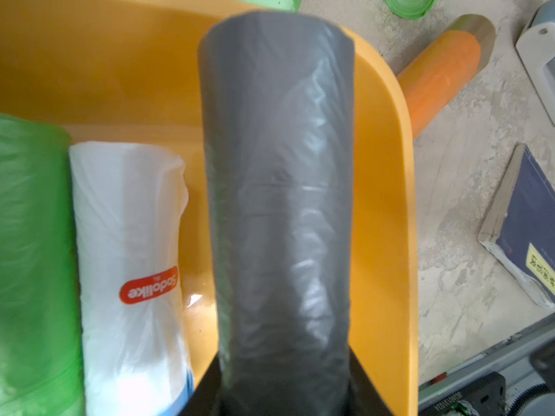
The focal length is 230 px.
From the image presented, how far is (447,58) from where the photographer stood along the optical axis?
17.7 cm

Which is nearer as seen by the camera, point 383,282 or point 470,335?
point 383,282

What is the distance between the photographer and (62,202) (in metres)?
0.10

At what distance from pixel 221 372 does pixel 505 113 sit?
0.38 m

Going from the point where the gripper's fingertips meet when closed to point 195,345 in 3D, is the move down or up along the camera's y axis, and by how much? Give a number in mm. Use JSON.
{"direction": "down", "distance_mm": 38}

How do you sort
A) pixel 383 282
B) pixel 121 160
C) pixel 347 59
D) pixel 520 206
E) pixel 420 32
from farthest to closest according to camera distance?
1. pixel 520 206
2. pixel 420 32
3. pixel 383 282
4. pixel 121 160
5. pixel 347 59

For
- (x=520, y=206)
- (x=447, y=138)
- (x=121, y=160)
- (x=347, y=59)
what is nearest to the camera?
(x=347, y=59)

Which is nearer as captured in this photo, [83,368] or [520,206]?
[83,368]

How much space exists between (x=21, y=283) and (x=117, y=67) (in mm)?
90

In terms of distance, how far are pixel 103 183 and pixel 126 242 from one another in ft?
0.08

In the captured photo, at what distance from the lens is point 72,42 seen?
3.43 inches

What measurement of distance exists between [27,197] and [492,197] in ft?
1.28

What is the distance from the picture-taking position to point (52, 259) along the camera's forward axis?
10.0cm

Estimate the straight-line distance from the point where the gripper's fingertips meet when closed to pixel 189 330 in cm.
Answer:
9.0

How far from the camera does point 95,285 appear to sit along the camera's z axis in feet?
0.34

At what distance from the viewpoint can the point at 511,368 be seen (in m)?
0.31

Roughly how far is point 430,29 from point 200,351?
1.058 ft

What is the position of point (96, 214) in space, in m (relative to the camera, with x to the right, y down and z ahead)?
(-0.076, 0.002, 0.101)

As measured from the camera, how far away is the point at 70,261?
0.350 feet

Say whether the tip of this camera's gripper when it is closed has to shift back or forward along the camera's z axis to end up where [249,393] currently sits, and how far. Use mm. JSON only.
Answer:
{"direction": "back", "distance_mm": 40}

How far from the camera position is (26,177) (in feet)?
0.30

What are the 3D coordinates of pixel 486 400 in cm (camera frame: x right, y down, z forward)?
(25.1, 21.7, 27.6)

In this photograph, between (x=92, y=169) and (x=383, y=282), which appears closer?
(x=92, y=169)

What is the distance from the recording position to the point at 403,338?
13.8cm

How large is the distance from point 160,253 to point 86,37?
84 millimetres

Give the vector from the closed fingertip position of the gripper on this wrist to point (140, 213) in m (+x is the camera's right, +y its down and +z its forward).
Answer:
(-0.063, -0.046, 0.008)

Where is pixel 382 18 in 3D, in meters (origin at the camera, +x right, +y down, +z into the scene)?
(0.091, -0.153, 0.193)
